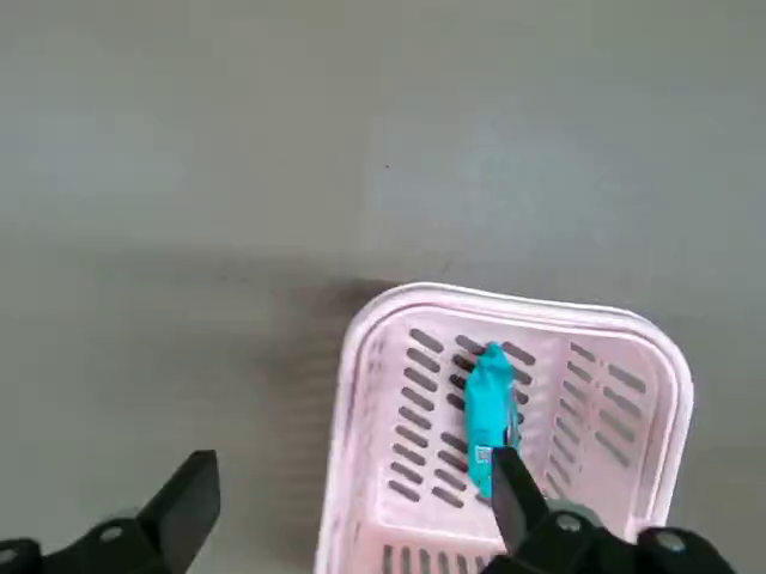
Q1. Which side of the frame, left or right, holds the pink basket near (605, 388)?
A1. Right

Q2. Hit the pink basket near (605, 388) from its right side, as seen in the image: would it move toward the picture's middle?
A2. Yes

